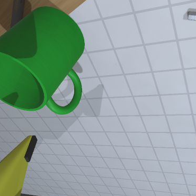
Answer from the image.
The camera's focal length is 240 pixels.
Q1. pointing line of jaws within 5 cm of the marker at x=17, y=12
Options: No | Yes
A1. No

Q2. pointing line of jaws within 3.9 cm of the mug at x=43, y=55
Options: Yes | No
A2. No

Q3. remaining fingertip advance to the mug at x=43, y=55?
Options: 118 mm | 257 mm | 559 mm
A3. 118 mm

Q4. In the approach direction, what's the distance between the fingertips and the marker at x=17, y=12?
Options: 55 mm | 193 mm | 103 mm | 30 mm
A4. 193 mm

